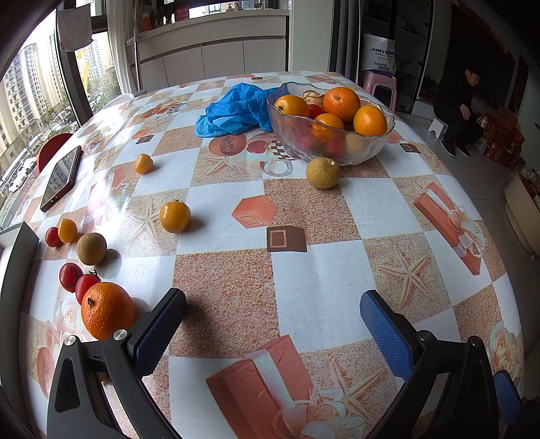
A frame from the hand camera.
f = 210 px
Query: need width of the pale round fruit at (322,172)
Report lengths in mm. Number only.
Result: 28
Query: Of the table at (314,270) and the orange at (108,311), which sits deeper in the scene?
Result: table
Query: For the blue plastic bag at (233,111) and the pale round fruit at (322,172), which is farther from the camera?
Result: blue plastic bag
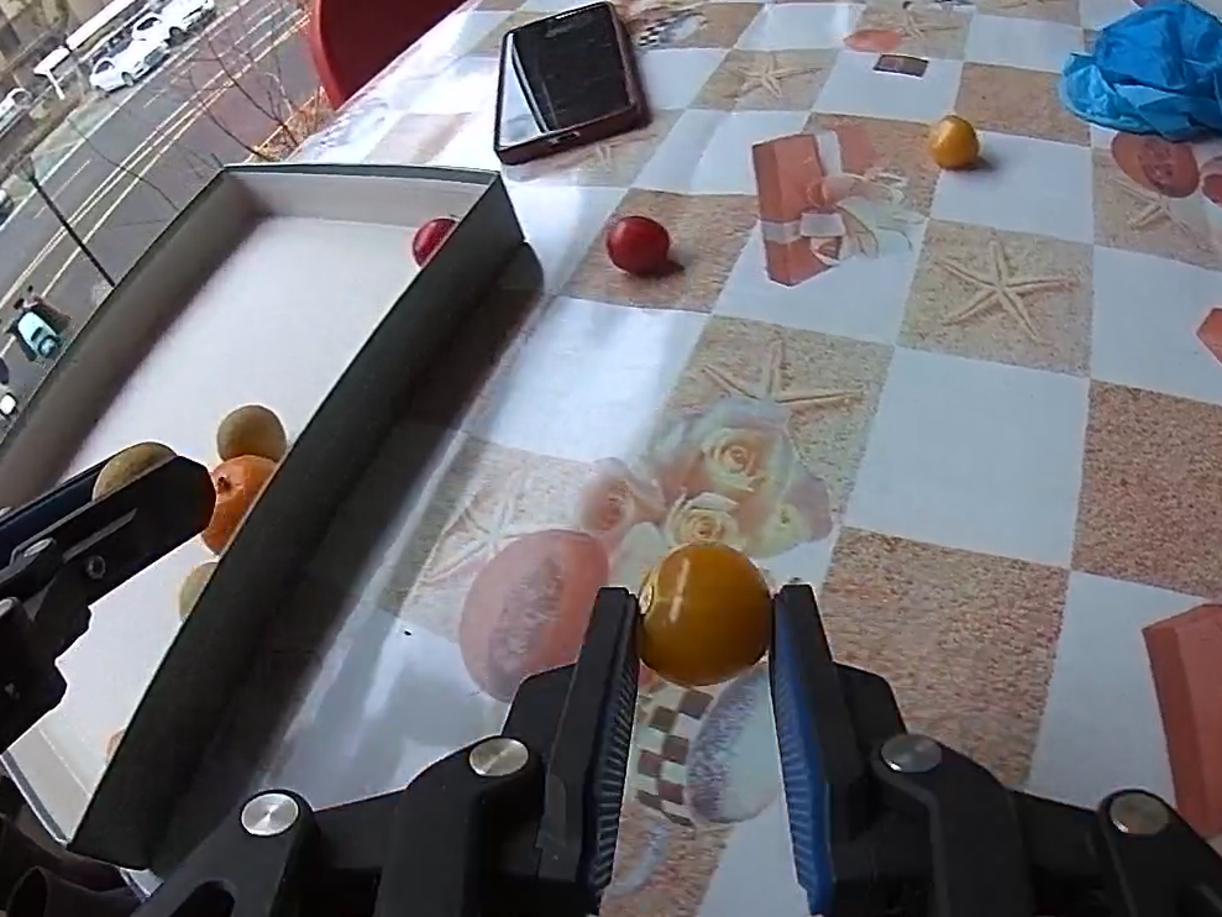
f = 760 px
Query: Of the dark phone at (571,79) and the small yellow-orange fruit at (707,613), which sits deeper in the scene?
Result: dark phone
